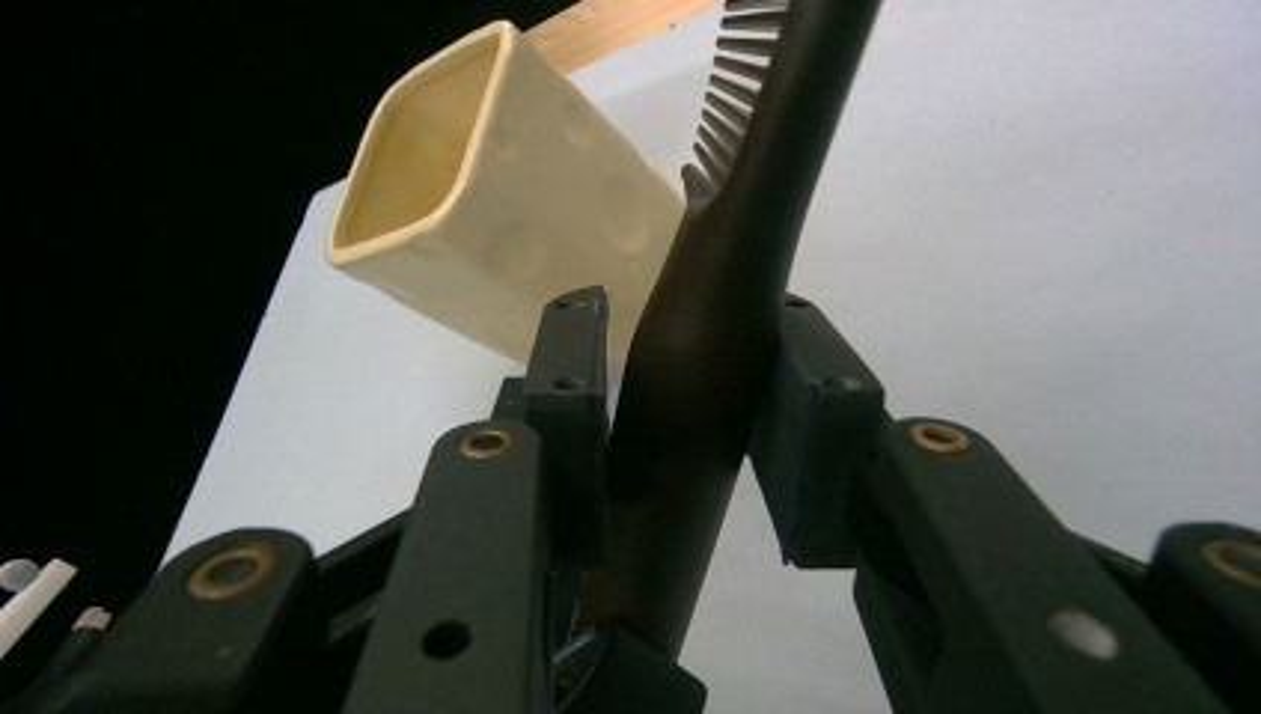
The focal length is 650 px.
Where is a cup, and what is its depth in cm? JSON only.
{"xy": [492, 191], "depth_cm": 19.0}
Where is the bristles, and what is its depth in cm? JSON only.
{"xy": [736, 90], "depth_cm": 9.1}
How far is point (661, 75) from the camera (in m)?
0.335
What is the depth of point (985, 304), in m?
0.192
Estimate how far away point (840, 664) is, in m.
0.179
